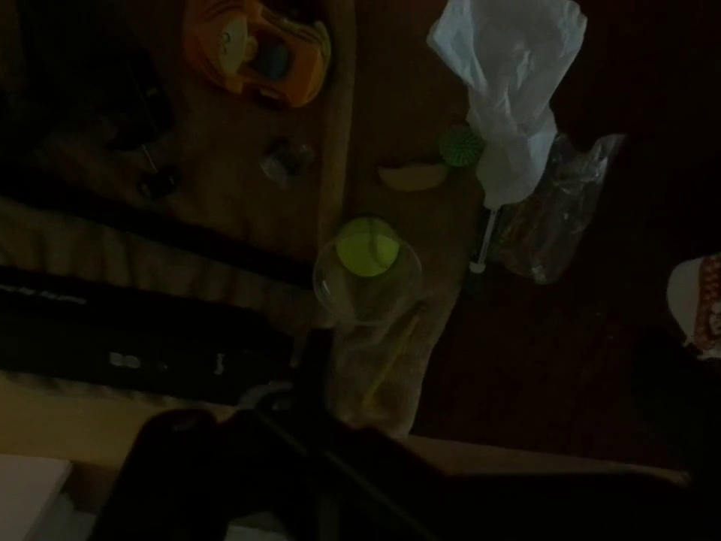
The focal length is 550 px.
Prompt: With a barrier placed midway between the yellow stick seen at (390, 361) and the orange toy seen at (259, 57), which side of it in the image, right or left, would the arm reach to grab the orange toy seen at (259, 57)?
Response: left

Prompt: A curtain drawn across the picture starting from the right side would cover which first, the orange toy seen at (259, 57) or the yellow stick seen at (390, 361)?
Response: the yellow stick

